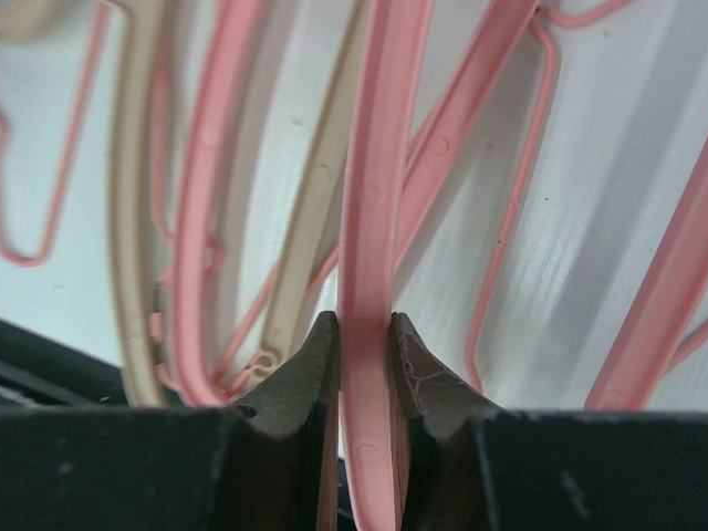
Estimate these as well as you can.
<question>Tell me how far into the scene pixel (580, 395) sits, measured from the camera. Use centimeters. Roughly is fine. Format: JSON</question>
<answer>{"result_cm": 20}</answer>
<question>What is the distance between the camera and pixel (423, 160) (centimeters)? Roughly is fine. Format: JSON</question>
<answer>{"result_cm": 20}</answer>
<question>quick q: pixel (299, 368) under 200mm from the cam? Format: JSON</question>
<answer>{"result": true}</answer>
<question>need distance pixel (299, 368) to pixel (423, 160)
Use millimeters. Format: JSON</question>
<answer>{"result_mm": 130}</answer>
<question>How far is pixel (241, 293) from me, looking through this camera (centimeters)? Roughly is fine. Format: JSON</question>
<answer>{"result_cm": 24}</answer>
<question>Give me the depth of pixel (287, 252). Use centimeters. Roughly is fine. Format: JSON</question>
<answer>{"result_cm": 23}</answer>
